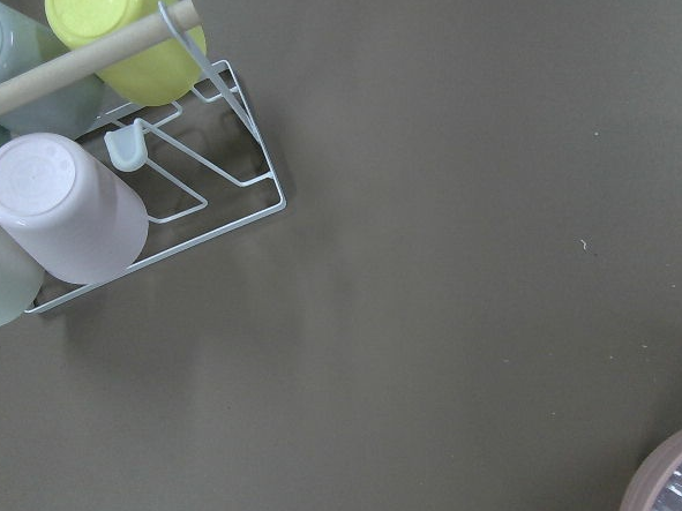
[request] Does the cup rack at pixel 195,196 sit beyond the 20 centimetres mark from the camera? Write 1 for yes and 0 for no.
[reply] 1
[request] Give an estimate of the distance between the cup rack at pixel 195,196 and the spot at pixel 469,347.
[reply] 23.3 centimetres
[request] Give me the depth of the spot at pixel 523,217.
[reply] 41.1 centimetres
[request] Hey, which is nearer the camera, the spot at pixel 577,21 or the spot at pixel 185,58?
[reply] The spot at pixel 185,58
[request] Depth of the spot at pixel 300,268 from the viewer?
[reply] 42.2 centimetres
